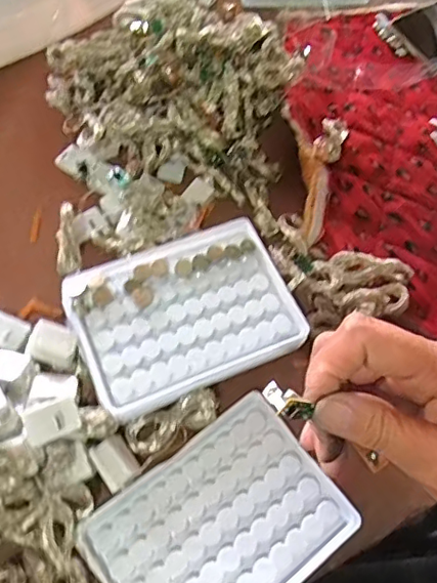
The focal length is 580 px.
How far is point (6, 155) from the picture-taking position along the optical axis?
1.477 ft

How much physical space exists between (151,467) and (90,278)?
0.121 meters

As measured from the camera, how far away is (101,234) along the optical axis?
412 mm

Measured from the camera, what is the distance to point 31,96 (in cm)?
47.9

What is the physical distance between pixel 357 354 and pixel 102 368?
0.527 feet

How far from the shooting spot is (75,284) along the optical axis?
1.216ft

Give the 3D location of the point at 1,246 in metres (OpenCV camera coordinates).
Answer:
(-0.155, -0.033, 0.420)

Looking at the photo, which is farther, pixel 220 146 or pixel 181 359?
pixel 220 146

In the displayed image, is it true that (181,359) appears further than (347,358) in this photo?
Yes

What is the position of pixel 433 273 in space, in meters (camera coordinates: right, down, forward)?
(0.155, -0.013, 0.417)

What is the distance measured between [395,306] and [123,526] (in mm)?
210

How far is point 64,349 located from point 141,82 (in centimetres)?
21.4

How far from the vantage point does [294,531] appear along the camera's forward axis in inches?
13.05

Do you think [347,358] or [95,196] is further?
[95,196]

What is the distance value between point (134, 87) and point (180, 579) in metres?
0.335

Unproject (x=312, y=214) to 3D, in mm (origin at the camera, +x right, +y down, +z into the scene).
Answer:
(67, -55, 411)

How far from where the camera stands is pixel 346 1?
1.807ft

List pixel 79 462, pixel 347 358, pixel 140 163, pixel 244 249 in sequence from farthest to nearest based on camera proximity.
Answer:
pixel 140 163
pixel 244 249
pixel 79 462
pixel 347 358

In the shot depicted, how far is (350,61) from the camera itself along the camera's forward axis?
1.709ft

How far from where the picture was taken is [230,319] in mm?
368

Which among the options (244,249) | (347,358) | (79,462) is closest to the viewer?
(347,358)

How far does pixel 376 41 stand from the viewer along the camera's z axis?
0.531 metres

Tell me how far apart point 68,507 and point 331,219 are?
0.842 feet
